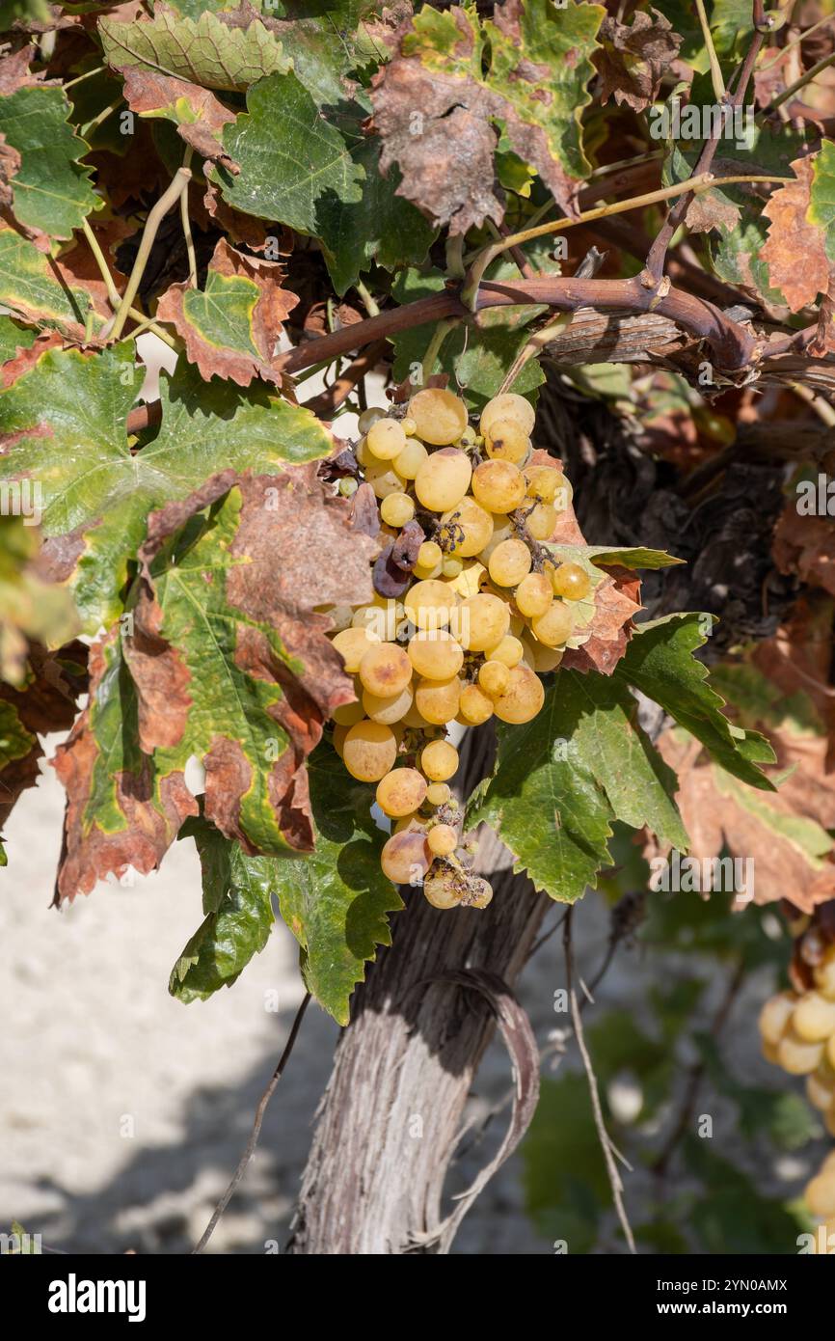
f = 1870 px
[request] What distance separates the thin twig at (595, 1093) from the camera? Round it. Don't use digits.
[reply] seventy-three centimetres
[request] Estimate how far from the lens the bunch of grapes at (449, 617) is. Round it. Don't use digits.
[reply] fifty-five centimetres
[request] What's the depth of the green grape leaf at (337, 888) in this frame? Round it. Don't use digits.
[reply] fifty-nine centimetres
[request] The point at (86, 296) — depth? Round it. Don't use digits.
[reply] fifty-seven centimetres
